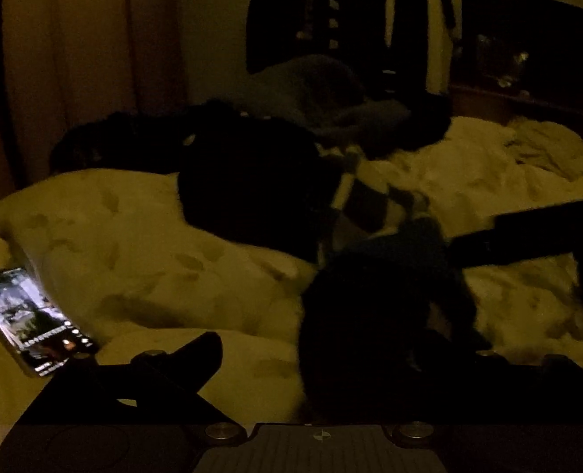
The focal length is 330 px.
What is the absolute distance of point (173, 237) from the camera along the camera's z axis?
0.961 ft

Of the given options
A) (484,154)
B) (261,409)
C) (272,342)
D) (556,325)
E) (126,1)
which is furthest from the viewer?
(126,1)

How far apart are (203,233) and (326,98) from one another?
1.709 feet

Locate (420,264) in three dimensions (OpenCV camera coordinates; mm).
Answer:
(86, 19, 211)

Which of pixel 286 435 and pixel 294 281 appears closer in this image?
pixel 286 435

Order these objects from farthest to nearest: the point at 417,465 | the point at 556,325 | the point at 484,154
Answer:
the point at 484,154, the point at 556,325, the point at 417,465

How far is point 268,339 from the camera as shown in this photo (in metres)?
0.220

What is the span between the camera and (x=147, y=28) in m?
1.363

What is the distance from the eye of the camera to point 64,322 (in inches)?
9.36

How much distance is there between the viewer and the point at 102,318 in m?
0.232

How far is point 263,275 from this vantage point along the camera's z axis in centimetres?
28.2

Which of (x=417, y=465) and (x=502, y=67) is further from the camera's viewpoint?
(x=502, y=67)

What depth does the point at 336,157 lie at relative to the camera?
0.358m

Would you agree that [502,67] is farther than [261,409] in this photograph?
Yes

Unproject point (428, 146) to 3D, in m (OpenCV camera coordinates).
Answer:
(0.322, -0.219, 0.722)

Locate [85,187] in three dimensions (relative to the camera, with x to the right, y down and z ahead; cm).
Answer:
(-24.6, -6.1, 33.6)

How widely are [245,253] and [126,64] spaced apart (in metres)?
1.529

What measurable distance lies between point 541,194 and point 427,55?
140.0cm

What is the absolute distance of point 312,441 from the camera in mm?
57

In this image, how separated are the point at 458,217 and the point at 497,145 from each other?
496 millimetres

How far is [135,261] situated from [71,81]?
4.270 ft

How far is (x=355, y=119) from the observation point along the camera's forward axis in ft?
2.049

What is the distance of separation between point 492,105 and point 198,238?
5.779ft
